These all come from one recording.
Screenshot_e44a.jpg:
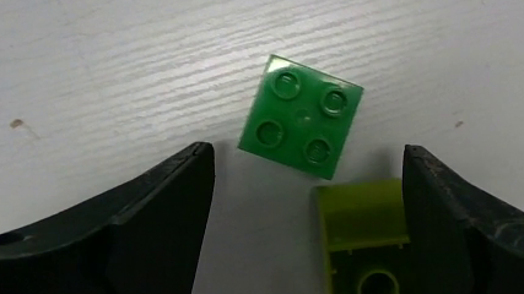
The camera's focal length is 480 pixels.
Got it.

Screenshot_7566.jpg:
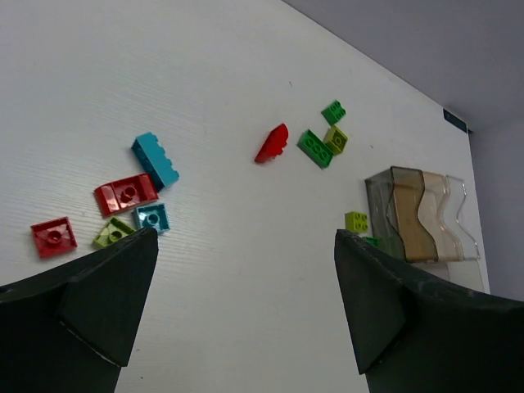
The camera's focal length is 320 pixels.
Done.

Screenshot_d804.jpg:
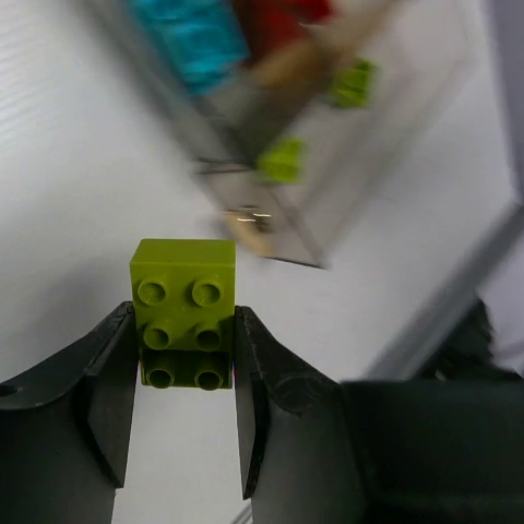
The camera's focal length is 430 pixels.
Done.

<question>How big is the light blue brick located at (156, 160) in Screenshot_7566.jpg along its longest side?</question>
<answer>7 centimeters</answer>
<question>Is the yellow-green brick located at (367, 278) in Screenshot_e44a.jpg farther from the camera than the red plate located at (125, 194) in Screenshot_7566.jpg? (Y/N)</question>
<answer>N</answer>
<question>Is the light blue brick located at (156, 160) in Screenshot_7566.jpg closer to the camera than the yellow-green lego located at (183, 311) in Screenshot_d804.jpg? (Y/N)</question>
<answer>N</answer>
